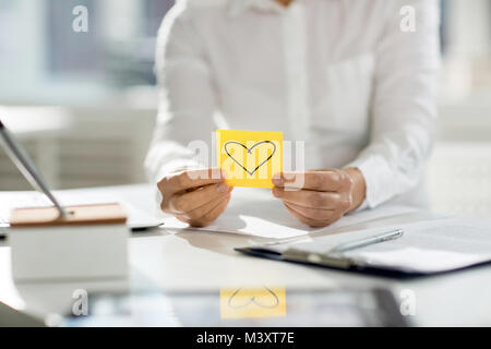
**Along the viewing direction, how far away is the pen at x=368, y=241?**
43.5 inches

